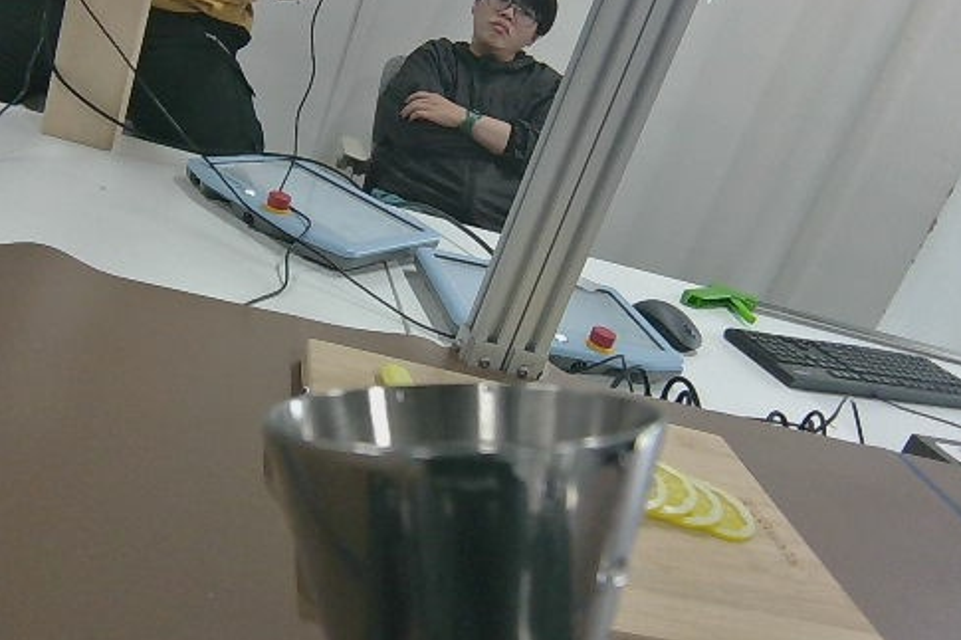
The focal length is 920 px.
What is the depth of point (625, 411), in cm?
17.8
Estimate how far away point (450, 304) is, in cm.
103.1
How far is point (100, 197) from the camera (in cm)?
107.4
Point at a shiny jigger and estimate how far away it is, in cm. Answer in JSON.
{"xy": [464, 516], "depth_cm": 14.1}
